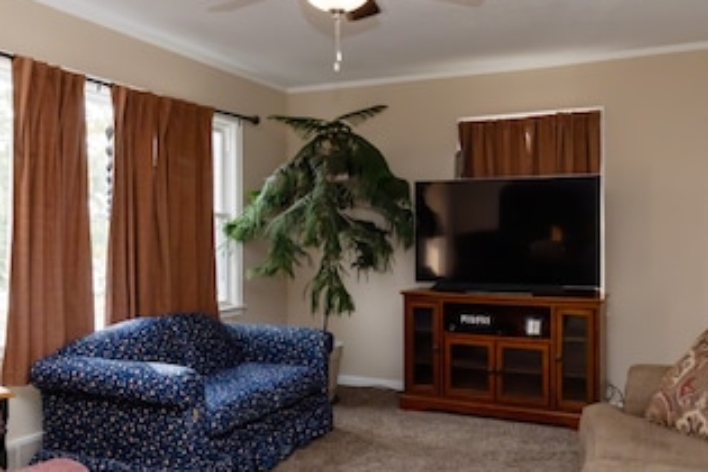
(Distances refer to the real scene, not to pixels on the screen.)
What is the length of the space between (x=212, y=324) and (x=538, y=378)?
211 cm

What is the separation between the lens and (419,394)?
15.5ft

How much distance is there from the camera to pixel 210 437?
304 cm

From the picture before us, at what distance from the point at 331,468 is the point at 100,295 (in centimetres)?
162

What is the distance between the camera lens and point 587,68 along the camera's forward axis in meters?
4.87

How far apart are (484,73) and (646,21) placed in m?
1.30

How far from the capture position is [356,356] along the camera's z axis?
557 cm

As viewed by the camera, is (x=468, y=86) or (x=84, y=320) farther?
(x=468, y=86)

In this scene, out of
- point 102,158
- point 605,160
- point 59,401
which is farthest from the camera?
point 605,160

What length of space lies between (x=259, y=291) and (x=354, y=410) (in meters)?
1.26

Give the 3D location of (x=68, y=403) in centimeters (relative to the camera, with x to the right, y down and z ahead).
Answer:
(-135, 79, 318)

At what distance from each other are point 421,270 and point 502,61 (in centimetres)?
158

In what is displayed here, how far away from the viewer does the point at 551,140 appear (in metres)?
4.84

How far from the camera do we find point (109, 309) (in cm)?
377

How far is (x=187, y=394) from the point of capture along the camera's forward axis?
294 centimetres

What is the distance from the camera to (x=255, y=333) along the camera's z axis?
4.22 m

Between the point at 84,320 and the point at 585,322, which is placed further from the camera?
the point at 585,322

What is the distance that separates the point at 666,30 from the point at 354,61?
6.59ft

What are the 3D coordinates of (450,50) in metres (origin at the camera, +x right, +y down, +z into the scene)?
(0.64, -1.23, 4.67)

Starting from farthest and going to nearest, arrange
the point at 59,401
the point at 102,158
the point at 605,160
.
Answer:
1. the point at 605,160
2. the point at 102,158
3. the point at 59,401

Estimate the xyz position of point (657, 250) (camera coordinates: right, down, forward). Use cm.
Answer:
(205, 11, 469)

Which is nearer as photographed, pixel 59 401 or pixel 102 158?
pixel 59 401

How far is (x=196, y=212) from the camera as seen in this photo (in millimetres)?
4462
